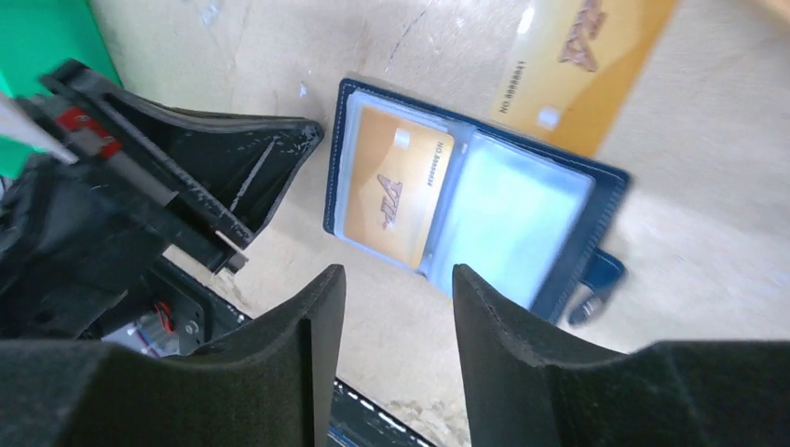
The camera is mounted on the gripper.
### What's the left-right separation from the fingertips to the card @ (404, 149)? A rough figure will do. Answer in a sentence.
That's 3 mm right.

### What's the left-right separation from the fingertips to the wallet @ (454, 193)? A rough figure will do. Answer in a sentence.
That's 29 mm right.

